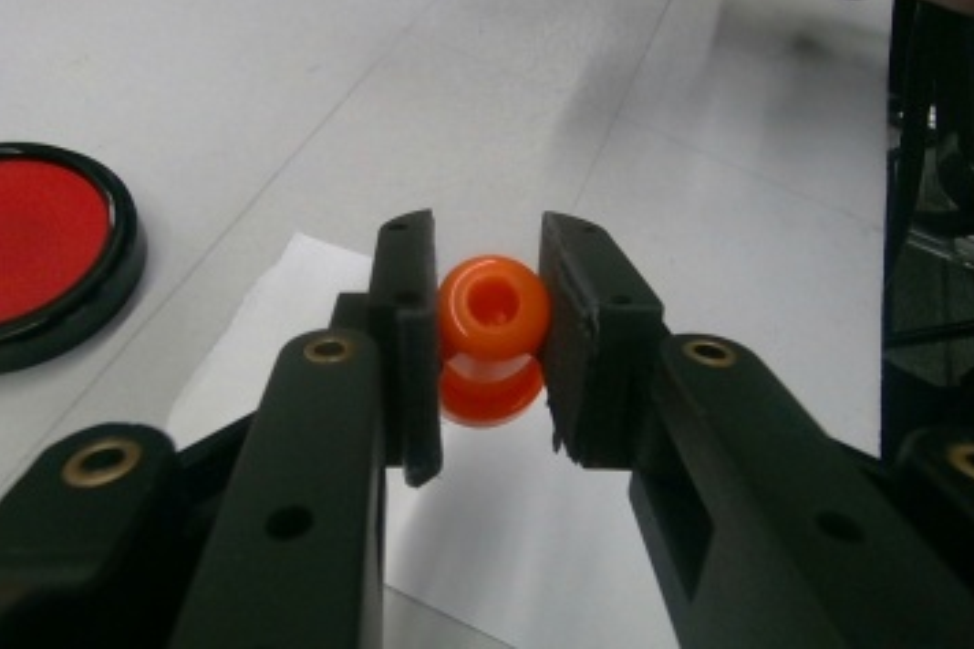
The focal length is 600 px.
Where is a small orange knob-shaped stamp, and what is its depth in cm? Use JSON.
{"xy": [491, 294], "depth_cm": 10.1}
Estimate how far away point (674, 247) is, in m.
0.20
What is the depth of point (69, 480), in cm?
5.4
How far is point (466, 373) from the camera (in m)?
0.10
